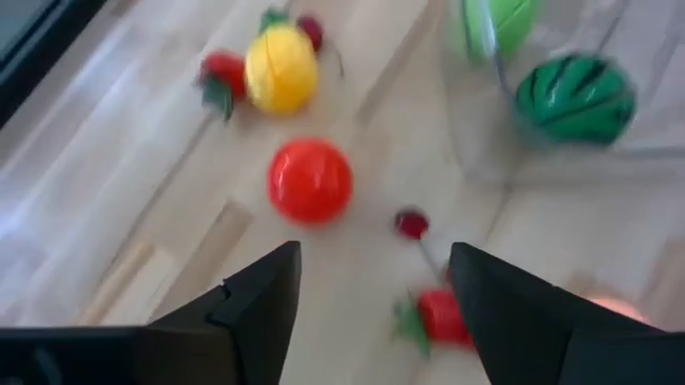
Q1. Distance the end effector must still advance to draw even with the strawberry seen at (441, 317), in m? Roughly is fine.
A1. 0.07 m

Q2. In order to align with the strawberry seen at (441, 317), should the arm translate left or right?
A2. right

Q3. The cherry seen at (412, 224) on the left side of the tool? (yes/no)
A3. no

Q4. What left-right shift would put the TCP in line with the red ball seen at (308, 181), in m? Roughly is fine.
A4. left: 0.03 m

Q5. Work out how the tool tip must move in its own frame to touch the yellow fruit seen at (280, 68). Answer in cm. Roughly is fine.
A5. left: 5 cm / up: 6 cm / forward: 13 cm

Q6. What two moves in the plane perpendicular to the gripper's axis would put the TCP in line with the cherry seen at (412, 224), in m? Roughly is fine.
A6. right: 0.03 m / down: 0.04 m

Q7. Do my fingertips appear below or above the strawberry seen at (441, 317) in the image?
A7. above

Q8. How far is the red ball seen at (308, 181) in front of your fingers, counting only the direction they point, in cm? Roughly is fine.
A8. 10 cm

